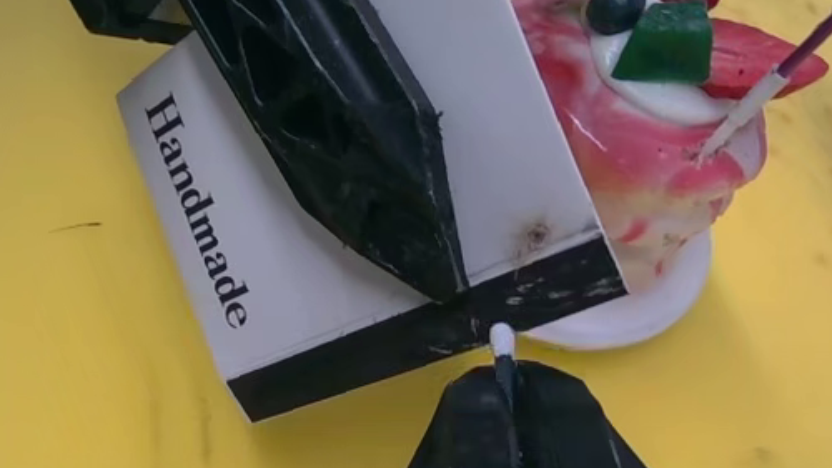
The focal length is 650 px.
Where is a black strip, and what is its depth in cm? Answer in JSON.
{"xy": [576, 278], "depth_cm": 10.8}
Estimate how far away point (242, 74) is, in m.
0.118
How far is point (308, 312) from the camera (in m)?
0.129
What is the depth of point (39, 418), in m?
0.154
